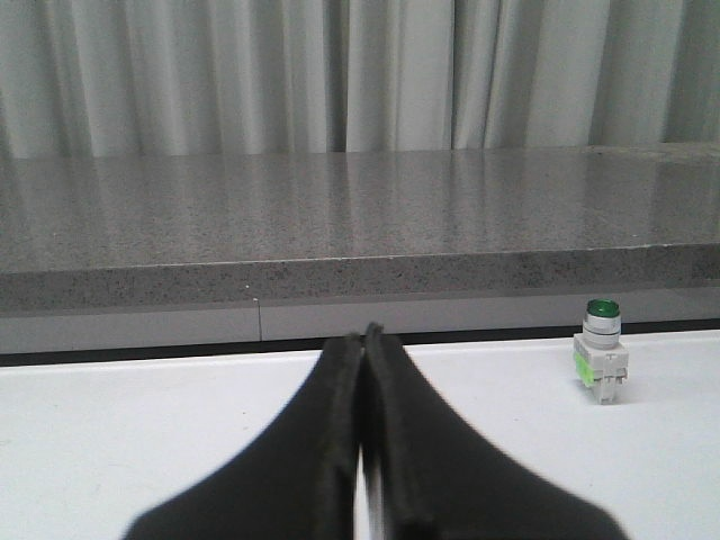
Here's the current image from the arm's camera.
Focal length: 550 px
Which is closer: the surface at (441,430), the surface at (110,114)? surface at (441,430)
In this picture, how far from the camera is the surface at (524,118)? In cm, please. No need to be exact. Number only. 120
Say which is more distant from the camera: the surface at (89,339) or the surface at (592,114). surface at (592,114)
Who is nearer to the camera, the surface at (105,19) or the surface at (258,421)? surface at (258,421)
how far apart the surface at (110,114) and the surface at (258,421)
In cm, please. No need to be exact. Number only. 86
Please compute the straight-line distance between the surface at (592,114) and the surface at (89,339). In cm, please. No need to be exact. Number only. 104
